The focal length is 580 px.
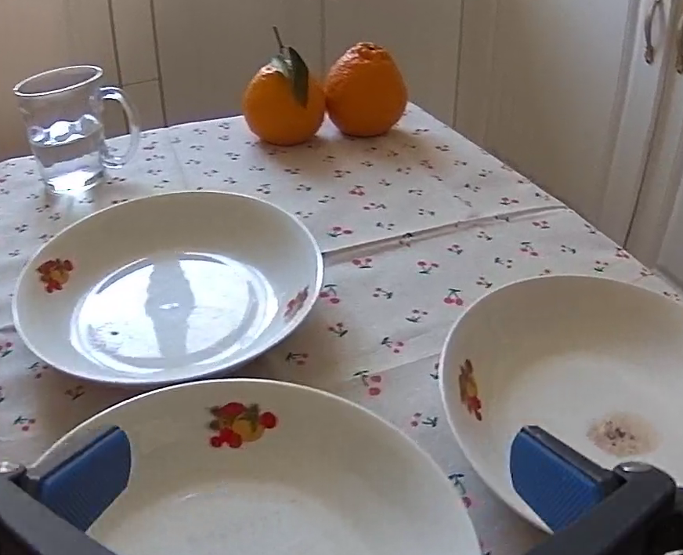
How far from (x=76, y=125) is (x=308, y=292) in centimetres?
27.5

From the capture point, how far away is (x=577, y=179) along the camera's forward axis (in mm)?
1163

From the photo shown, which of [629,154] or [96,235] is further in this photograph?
[629,154]

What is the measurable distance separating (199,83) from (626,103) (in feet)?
2.911

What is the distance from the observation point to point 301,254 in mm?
349

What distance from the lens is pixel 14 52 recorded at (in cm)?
99.7

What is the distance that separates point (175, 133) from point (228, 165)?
0.100 meters

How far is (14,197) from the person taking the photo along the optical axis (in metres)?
0.467

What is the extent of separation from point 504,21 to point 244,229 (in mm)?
1110

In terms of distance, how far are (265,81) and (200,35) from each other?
2.495ft

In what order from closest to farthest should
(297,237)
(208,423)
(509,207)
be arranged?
(208,423), (297,237), (509,207)

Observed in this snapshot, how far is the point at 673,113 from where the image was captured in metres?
0.878

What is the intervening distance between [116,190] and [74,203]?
39 mm

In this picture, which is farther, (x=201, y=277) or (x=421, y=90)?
(x=421, y=90)

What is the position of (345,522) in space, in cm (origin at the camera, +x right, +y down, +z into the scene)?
(0.2, 10.0, 22.4)

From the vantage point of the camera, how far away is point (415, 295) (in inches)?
14.22

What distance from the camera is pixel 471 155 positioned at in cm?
54.2

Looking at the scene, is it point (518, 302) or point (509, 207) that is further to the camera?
point (509, 207)

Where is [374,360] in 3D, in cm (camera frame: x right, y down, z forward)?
(1.8, 4.5, 31.3)

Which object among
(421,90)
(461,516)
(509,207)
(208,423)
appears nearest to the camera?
(461,516)

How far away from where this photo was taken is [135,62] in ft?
3.696

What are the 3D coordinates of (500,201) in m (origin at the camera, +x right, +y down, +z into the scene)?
(0.132, -0.064, 0.472)

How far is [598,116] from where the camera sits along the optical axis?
1046 mm
